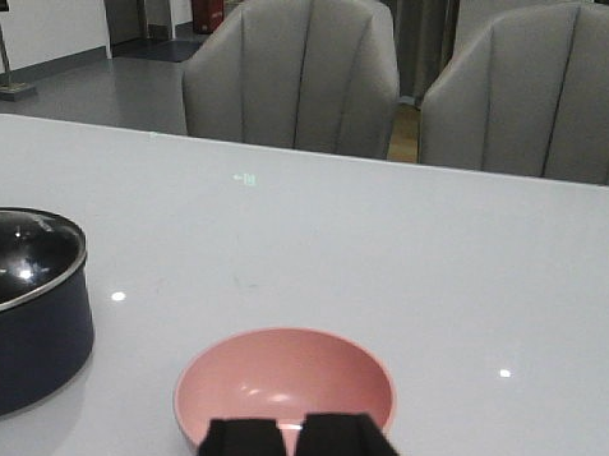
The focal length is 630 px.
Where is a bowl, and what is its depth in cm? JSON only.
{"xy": [270, 373], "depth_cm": 43.8}
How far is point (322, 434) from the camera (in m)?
0.106
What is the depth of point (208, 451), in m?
0.100
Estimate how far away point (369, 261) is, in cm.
64.6
